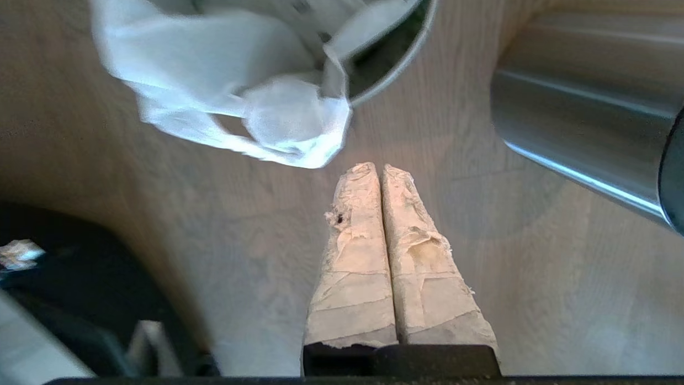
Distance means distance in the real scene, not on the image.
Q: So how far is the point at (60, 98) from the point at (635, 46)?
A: 71.5 centimeters
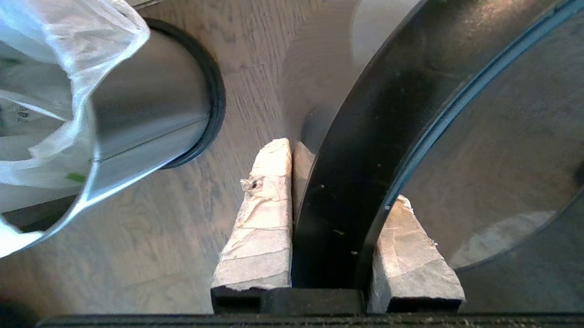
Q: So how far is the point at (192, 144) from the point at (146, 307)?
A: 36.2 centimeters
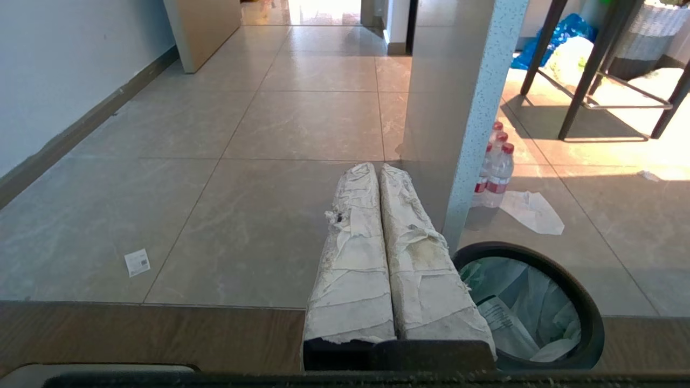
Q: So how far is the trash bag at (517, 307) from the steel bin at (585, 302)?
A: 10.1 centimeters
